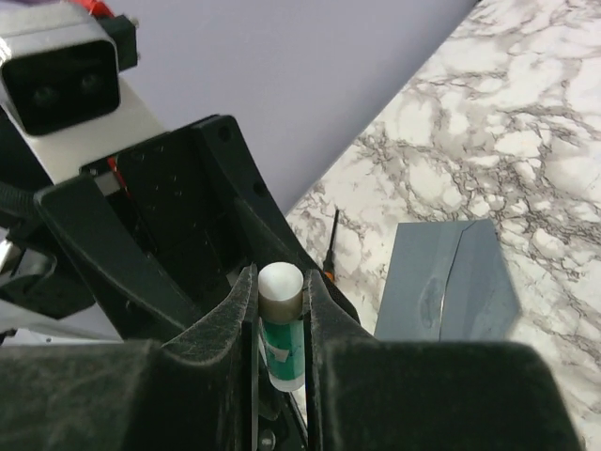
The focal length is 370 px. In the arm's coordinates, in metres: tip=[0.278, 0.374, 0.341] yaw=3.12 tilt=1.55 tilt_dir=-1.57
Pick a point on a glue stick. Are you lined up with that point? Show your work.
Glue stick: at (280, 279)
Going straight down, the gripper lands at: (507, 412)
Error right in the image ≈ 0.006 m (as if seen from straight overhead; perspective puts the point's pixel left of the landing spot)
Error up in the image ≈ -0.009 m (as if seen from straight overhead; perspective puts the point's pixel above the landing spot)
Image right, in the arm's axes = (cos(yaw), sin(yaw)) = (cos(3.12), sin(3.12)) = (-1.000, 0.022)
Image up, in the arm's axes = (-sin(yaw), cos(yaw)) = (-0.022, -1.000)
Move = error right * image right + error up * image up = 0.006 * (-1.000, 0.022) + (-0.009) * (-0.022, -1.000) = (-0.006, 0.009) m
Target = tip + move = (0.278, 0.374) + (-0.006, 0.009) = (0.272, 0.383) m
Distance to move = sqrt((-0.006)^2 + 0.009^2) = 0.011 m
Lined up (within 0.02 m)? 0.011 < 0.02, so yes
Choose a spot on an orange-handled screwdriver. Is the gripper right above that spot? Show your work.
Orange-handled screwdriver: at (329, 263)
Going straight down, the gripper lands at: (507, 412)
Error right in the image ≈ -0.187 m
Error up in the image ≈ 0.239 m
Image right, in the arm's axes = (cos(yaw), sin(yaw)) = (cos(3.12), sin(3.12)) = (-1.000, 0.022)
Image up, in the arm's axes = (-sin(yaw), cos(yaw)) = (-0.022, -1.000)
Move = error right * image right + error up * image up = -0.187 * (-1.000, 0.022) + 0.239 * (-0.022, -1.000) = (0.182, -0.243) m
Target = tip + move = (0.278, 0.374) + (0.182, -0.243) = (0.460, 0.131) m
Distance to move = sqrt(0.182^2 + (-0.243)^2) = 0.304 m
Lined up (within 0.02 m)? 0.304 >= 0.02, so no
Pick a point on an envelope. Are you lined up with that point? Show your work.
Envelope: at (449, 291)
Going straight down, the gripper lands at: (507, 412)
Error right in the image ≈ -0.022 m
Error up in the image ≈ 0.136 m
Image right, in the arm's axes = (cos(yaw), sin(yaw)) = (cos(3.12), sin(3.12)) = (-1.000, 0.022)
Image up, in the arm's axes = (-sin(yaw), cos(yaw)) = (-0.022, -1.000)
Move = error right * image right + error up * image up = -0.022 * (-1.000, 0.022) + 0.136 * (-0.022, -1.000) = (0.019, -0.136) m
Target = tip + move = (0.278, 0.374) + (0.019, -0.136) = (0.297, 0.238) m
Distance to move = sqrt(0.019^2 + (-0.136)^2) = 0.137 m
Lined up (within 0.02 m)? 0.137 >= 0.02, so no
